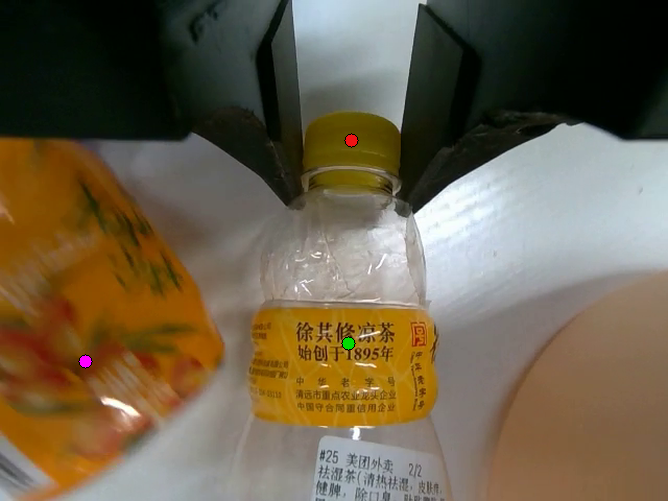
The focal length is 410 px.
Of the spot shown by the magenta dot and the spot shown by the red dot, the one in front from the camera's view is the spot shown by the magenta dot.
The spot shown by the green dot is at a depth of 0.11 metres.
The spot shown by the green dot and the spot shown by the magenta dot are 0.06 metres apart.
